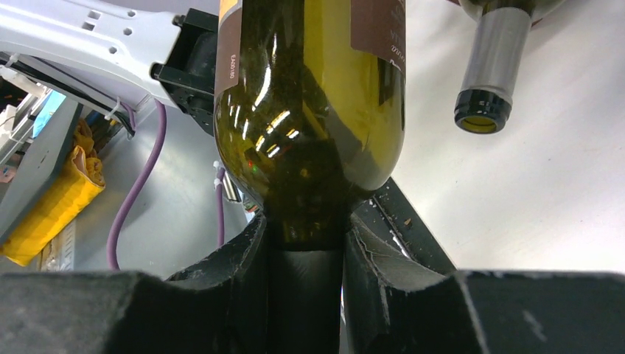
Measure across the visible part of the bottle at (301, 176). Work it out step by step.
True size ≈ 5.8 cm
Edges: (231, 176), (388, 176)
Size in pixels = 388 - 231 = 157 px
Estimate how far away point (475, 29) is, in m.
0.293
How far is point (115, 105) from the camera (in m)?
0.567
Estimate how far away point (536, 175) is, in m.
0.227
